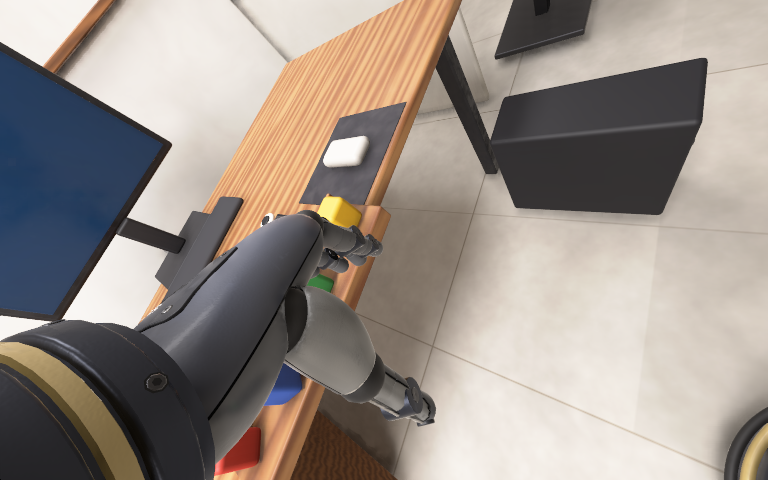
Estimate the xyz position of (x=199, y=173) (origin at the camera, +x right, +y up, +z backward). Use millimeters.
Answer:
(-948, 342, -1394)

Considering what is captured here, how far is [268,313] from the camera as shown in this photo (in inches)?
3.22

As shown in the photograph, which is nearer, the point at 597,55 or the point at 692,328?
the point at 692,328

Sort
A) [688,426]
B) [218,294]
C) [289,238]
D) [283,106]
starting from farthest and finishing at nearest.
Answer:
[283,106] > [688,426] > [289,238] > [218,294]

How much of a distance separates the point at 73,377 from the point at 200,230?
105.6 centimetres

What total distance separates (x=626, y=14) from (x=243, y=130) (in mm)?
1935

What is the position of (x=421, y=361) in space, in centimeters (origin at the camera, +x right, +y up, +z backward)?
(15.1, -48.9, -109.2)

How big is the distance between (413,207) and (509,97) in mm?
712

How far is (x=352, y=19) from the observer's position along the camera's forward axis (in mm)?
1293

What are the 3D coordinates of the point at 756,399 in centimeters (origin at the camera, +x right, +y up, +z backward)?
(86.1, -36.9, -62.7)

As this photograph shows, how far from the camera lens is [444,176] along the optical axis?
4.635ft

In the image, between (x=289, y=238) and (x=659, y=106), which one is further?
(x=659, y=106)

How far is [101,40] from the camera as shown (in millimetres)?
1085

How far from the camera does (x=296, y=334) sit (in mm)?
91

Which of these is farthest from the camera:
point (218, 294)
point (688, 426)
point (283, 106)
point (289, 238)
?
point (283, 106)

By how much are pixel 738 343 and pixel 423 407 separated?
1022 millimetres

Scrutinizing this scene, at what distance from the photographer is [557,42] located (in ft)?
4.447

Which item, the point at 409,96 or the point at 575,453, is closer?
the point at 409,96

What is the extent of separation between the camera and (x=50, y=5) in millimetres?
1684

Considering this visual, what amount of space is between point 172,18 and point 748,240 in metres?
2.255

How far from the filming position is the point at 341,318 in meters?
0.100

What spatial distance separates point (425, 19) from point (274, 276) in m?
0.835

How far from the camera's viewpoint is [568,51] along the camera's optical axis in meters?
1.298
